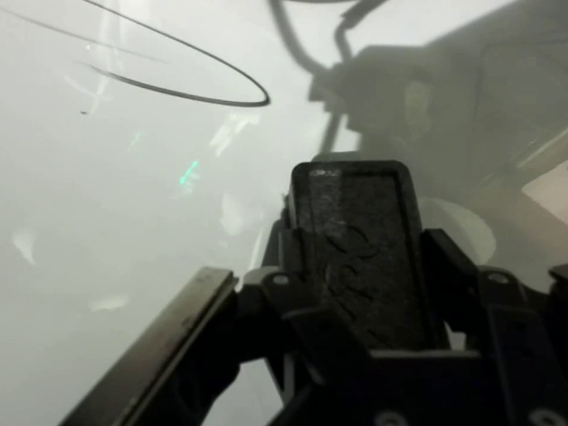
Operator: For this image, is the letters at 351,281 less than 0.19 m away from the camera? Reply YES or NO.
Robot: YES
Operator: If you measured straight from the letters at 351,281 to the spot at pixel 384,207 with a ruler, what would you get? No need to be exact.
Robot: 0.03 m
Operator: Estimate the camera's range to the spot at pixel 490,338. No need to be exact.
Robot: 0.09 m
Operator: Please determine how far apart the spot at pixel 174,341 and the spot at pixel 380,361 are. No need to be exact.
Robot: 0.04 m
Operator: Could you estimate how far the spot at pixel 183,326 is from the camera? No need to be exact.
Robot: 0.10 m
